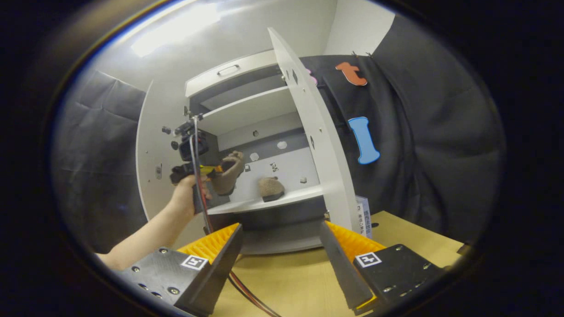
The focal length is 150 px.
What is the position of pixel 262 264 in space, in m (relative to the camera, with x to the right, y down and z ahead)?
(-0.081, 0.506, 0.467)

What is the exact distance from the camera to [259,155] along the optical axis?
30.87 inches

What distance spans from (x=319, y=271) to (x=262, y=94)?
0.79 meters

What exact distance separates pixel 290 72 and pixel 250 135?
1.750 ft

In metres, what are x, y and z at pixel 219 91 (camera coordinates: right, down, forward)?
(-0.319, -0.391, 0.634)

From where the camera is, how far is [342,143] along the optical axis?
796 millimetres

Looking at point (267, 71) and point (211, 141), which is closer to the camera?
point (267, 71)

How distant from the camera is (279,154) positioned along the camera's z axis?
0.77 metres

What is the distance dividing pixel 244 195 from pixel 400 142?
41.00 inches

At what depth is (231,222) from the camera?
676 mm

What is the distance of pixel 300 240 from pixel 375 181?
60.9cm

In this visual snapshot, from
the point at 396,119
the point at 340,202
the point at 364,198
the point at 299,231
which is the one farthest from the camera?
the point at 396,119

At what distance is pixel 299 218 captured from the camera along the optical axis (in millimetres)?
697

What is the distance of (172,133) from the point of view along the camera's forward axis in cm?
43.5

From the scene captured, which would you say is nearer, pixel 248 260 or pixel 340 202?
pixel 340 202

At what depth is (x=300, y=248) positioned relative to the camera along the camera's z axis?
39.7 cm

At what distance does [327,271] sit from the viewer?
1.103 ft
